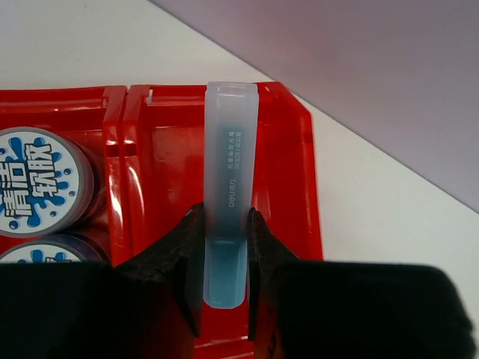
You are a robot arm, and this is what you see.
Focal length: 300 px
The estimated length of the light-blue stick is 0.11 m.
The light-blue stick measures 0.02 m across.
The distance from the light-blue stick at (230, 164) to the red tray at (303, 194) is 0.08 m.
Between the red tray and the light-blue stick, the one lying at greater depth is the red tray.
